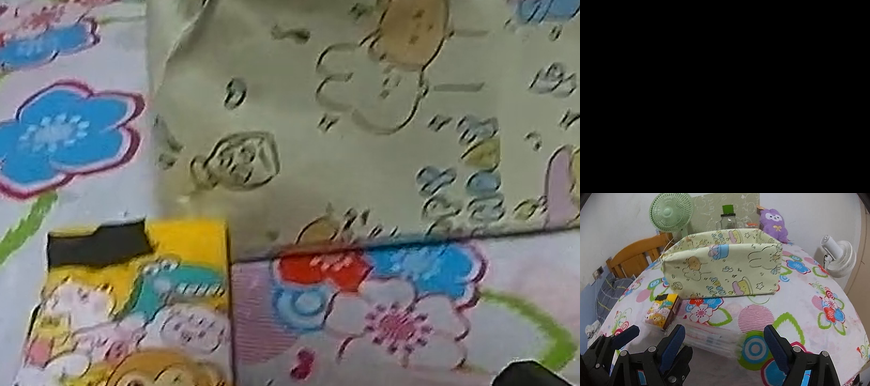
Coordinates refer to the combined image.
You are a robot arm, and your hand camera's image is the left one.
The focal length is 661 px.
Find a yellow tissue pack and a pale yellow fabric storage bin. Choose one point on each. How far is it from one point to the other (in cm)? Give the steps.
Yellow tissue pack: at (127, 359), depth ≈ 14.4 cm
Pale yellow fabric storage bin: at (438, 81), depth ≈ 16.6 cm
Difference across the image ≈ 10.4 cm
Depth difference = 16.6 − 14.4 = 2.2 cm
Distance = √(difference across the image² + depth difference²) = √(10.4² + 2.2²) = 10.6 cm
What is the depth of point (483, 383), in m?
0.171
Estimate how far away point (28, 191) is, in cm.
23.9
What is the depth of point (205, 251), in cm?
17.3
